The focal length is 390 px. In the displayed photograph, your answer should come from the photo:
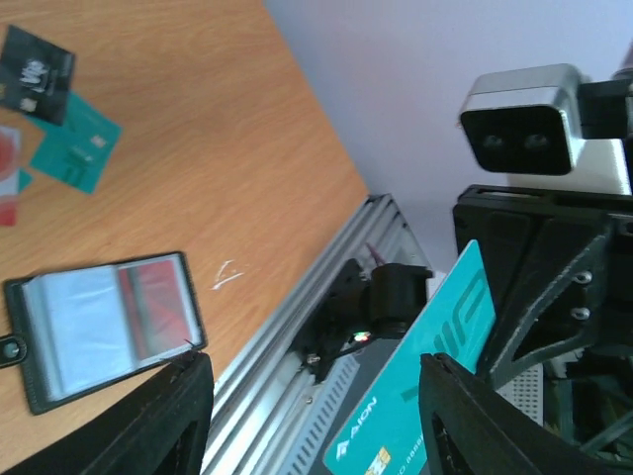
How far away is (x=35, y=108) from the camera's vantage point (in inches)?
13.44

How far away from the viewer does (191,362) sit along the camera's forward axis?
0.284ft

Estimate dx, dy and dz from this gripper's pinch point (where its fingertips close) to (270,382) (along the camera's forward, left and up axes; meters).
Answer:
(0.360, 0.051, -0.140)

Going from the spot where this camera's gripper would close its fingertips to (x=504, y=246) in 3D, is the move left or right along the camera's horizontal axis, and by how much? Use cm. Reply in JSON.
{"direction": "right", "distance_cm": 8.8}

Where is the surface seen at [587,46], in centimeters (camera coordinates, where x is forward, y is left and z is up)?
(51.9, -37.0, 25.5)

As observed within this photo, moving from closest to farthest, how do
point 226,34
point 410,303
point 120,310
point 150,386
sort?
point 150,386
point 120,310
point 410,303
point 226,34

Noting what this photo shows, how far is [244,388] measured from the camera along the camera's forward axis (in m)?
0.430

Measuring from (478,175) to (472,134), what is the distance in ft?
1.830

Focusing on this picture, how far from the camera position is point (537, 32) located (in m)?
0.537

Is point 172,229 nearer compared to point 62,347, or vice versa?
point 62,347

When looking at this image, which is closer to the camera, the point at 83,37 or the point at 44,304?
the point at 44,304

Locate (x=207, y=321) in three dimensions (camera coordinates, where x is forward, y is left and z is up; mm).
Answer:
(415, 114, -93)

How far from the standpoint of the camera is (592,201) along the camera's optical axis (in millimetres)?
181

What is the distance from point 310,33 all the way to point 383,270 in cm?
44.6

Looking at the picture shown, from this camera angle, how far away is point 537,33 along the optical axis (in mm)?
538

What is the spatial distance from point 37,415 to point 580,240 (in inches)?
14.56

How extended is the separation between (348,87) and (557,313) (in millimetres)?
596

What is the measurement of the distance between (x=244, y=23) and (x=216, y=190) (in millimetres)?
296

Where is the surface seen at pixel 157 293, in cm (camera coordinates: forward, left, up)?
(37.4, 15.1, -5.7)

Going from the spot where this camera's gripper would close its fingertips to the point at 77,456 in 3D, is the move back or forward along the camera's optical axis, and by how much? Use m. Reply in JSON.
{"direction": "back", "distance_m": 0.043}

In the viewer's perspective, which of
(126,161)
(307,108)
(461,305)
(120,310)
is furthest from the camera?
(307,108)

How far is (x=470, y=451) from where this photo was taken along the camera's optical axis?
2.76 inches

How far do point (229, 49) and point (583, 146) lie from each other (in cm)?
50.6

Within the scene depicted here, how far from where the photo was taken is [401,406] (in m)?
0.115

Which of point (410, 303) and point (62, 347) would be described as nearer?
point (62, 347)

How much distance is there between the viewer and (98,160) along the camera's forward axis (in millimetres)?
371

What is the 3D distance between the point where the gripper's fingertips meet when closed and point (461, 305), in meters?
0.063
